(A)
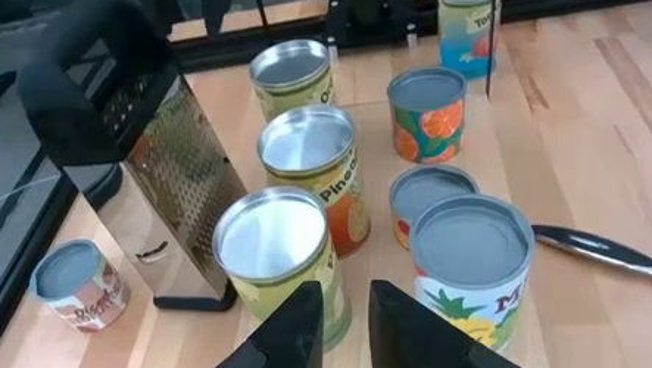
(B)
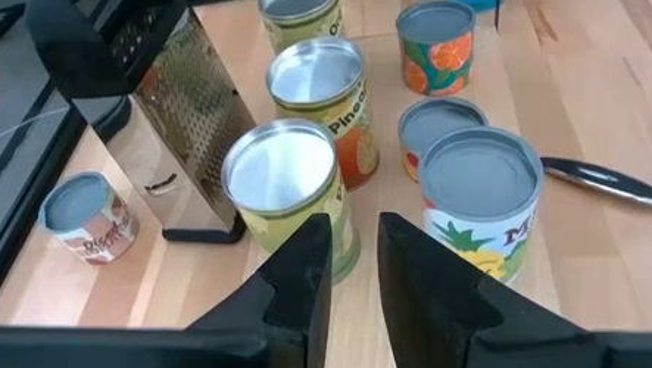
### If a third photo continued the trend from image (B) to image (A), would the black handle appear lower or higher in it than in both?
lower

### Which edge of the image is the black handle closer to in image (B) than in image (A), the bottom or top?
top

